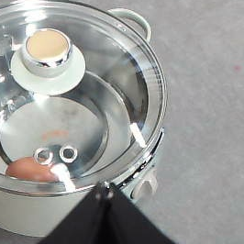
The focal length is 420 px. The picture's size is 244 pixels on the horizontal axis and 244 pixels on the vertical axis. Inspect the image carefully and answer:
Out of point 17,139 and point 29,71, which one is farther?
point 17,139

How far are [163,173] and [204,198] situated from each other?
0.191 feet

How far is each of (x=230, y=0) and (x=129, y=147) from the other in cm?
42.7

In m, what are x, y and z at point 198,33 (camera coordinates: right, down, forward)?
(0.122, -0.142, 0.669)

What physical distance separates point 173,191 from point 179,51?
0.763 feet

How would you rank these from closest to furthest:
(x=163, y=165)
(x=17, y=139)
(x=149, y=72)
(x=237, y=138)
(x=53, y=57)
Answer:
(x=53, y=57) → (x=149, y=72) → (x=17, y=139) → (x=163, y=165) → (x=237, y=138)

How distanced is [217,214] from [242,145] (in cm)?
10.8

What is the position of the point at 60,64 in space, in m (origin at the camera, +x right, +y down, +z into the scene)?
(-0.055, -0.051, 0.365)

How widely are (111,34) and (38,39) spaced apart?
0.399 feet

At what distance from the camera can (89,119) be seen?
1.767ft

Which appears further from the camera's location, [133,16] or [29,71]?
[133,16]

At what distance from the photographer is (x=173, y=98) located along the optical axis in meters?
0.597

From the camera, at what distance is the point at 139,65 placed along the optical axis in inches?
18.14

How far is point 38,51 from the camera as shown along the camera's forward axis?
14.46 inches

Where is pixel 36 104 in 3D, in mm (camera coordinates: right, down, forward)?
(-113, -24, 542)

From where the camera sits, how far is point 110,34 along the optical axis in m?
0.475

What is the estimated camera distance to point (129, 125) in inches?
19.94

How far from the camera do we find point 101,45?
48.9 centimetres

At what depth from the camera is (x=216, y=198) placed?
1.718 ft

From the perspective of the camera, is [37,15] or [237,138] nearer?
[37,15]

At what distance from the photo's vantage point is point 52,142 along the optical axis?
0.514 meters

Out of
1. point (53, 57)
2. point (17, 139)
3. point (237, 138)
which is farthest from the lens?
point (237, 138)

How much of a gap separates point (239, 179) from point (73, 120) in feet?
0.739
